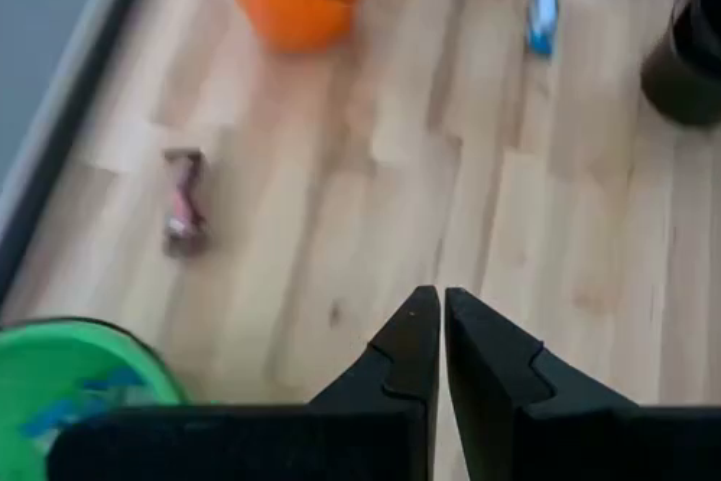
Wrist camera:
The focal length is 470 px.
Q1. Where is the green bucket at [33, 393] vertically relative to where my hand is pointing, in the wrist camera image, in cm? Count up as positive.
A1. -16.7

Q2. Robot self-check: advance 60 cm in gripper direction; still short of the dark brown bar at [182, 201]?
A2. no

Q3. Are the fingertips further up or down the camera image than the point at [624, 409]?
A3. up

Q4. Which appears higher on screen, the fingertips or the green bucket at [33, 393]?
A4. the fingertips

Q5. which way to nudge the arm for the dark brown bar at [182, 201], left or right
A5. left

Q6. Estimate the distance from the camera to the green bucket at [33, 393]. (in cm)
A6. 32.5

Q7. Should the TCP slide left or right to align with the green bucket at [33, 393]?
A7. left

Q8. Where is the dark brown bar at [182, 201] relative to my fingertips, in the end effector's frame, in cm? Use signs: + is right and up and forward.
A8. -20.3, -6.5, 29.7

